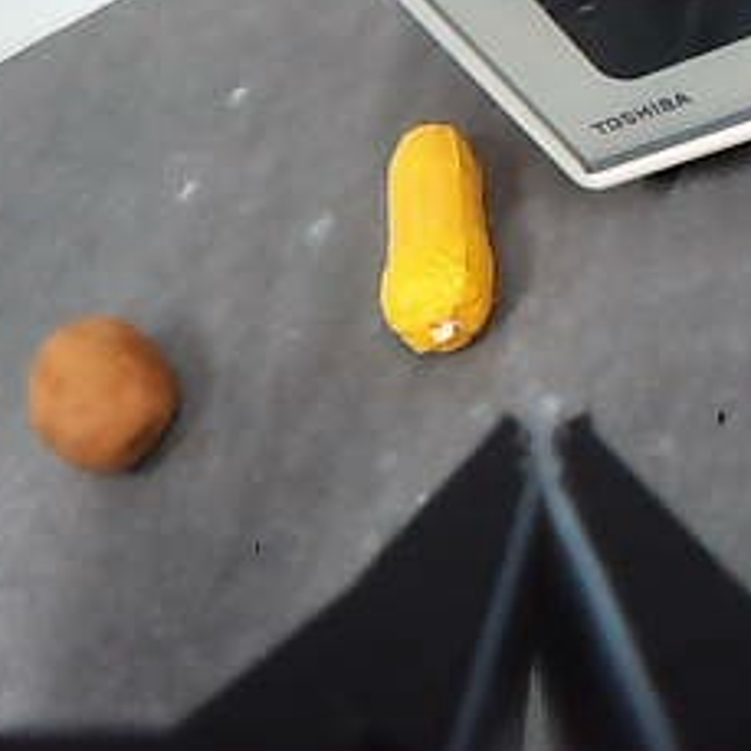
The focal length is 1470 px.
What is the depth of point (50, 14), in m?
1.108
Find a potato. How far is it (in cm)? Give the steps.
Pixel: (103, 395)
Endpoints: (45, 337), (157, 449)
Apparent span = sqrt((157 - 45)^2 + (449 - 337)^2) = 158 px
True span: about 7.4 cm
Distance from the camera = focal length * true span / apparent span = 1470 * 7.4 / 158 = 68.8 cm
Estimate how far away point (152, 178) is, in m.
0.851
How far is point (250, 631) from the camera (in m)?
0.563
